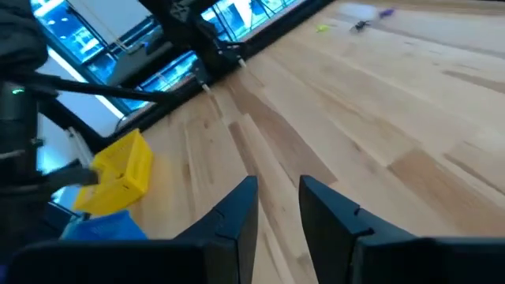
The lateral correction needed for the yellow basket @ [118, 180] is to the left.
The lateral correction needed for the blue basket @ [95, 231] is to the left.
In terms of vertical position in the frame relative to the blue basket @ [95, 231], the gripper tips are further up.
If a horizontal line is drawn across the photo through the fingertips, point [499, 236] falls below it.
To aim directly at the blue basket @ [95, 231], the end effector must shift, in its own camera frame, down.
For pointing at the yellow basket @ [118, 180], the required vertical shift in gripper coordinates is down.
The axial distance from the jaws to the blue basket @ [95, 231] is 191mm.
